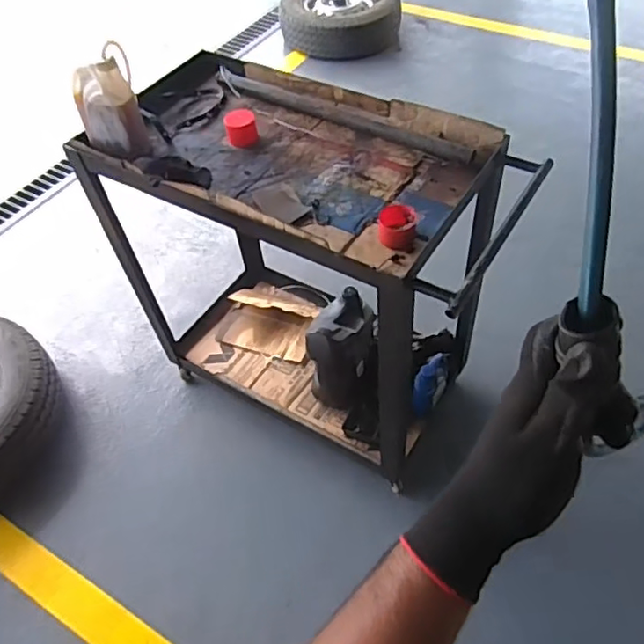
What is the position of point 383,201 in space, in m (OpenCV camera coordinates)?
(0.117, -0.231, 1.126)

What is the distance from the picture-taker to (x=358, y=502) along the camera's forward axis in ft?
5.05

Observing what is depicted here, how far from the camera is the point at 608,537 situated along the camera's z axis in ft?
5.07

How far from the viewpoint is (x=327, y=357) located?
1.53 m

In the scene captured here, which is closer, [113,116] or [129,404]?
[113,116]

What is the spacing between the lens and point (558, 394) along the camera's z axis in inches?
12.53

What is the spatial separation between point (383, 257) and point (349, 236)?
3.33 inches

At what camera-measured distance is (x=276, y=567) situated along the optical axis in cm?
156.6

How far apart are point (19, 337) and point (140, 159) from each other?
36.65 inches

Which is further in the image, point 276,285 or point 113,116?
point 276,285

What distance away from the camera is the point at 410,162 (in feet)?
3.94

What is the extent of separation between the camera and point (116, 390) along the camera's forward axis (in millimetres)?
1900

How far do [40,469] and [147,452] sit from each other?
0.946 feet

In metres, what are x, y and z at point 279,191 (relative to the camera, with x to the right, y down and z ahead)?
(-0.083, -0.257, 1.163)

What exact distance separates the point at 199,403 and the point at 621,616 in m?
1.29

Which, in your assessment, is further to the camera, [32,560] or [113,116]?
[32,560]

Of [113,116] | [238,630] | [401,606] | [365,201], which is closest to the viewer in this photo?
[401,606]

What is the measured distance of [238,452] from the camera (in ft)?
5.64

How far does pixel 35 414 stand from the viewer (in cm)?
168.4

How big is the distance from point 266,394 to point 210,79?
0.87 m

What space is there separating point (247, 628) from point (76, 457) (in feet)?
2.25

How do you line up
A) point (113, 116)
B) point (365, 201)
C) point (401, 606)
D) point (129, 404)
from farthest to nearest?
point (129, 404) → point (113, 116) → point (365, 201) → point (401, 606)

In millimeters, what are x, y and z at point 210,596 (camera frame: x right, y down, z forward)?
(-294, 727, 1572)
